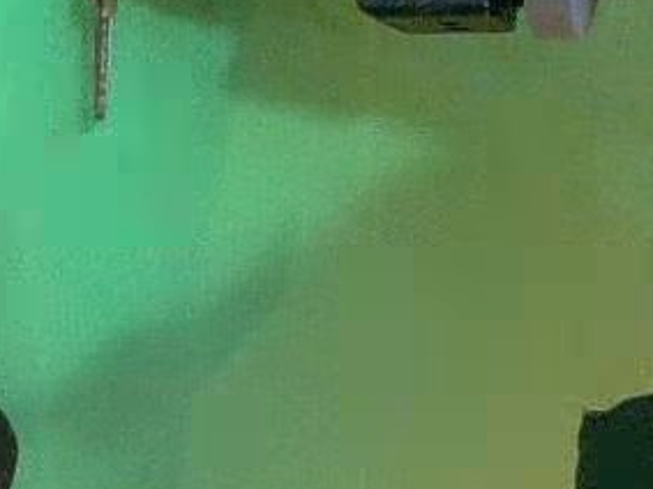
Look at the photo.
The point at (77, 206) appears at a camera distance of 262 millimeters.
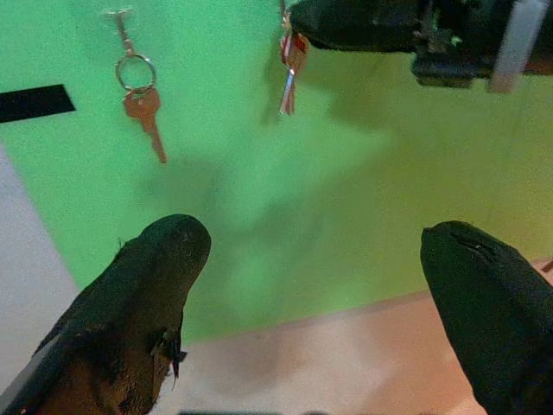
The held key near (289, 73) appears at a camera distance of 229 millimeters.
